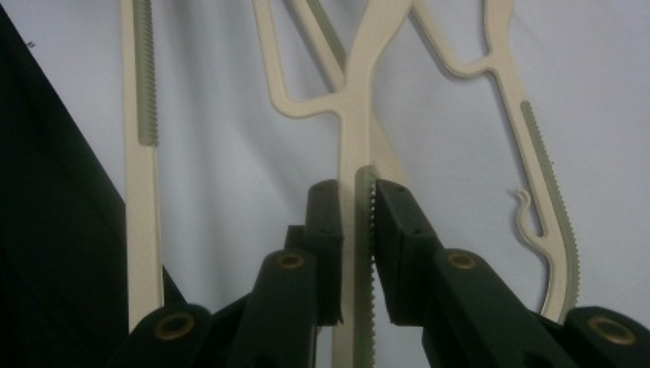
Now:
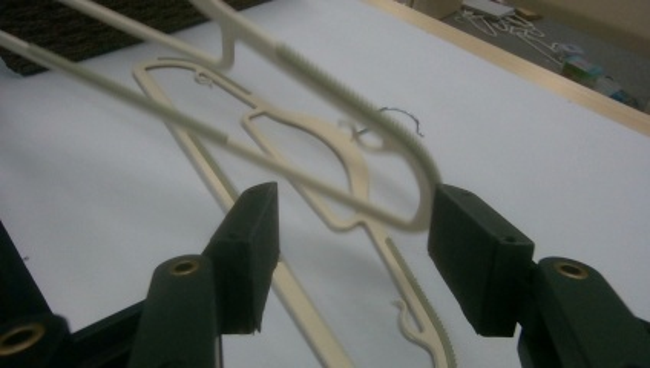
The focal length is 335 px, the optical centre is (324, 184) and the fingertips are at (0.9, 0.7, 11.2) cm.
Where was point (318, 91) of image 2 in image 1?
out of view
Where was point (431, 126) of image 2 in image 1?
out of view
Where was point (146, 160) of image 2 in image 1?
out of view
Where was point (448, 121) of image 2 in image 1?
out of view
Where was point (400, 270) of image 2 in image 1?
[533, 150]
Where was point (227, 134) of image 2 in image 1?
out of view
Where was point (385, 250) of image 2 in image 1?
[518, 118]
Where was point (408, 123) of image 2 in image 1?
out of view
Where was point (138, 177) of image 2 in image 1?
out of view
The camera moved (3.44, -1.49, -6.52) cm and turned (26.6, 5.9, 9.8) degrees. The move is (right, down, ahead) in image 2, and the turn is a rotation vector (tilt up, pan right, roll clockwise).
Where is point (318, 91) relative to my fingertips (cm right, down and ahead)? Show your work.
Match in image 1: out of view, so can't triangulate
Depth by eye ~ 34.1 cm
Right of the camera = (x - centre x) * depth / focal length = (318 - 324) * 34.1 / 335 = -0.6 cm
Down from the camera = (y - centre y) * depth / focal length = (91 - 184) * 34.1 / 335 = -9.5 cm
Offset = (right, down, depth) - fingertips = (-0.6, -9.5, 34.1) - (0.9, 0.7, 11.2) = (-1.5, -10.2, 22.9) cm
Between the fingers? no
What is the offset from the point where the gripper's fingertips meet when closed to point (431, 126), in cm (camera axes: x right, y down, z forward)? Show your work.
Match in image 1: out of view, so can't triangulate
Depth by eye ~ 33.6 cm
Right of the camera = (x - centre x) * depth / focal length = (431 - 324) * 33.6 / 335 = 10.7 cm
Down from the camera = (y - centre y) * depth / focal length = (126 - 184) * 33.6 / 335 = -5.8 cm
Offset = (right, down, depth) - fingertips = (10.7, -5.8, 33.6) - (0.9, 0.7, 11.2) = (9.8, -6.5, 22.4) cm
Between the fingers? no
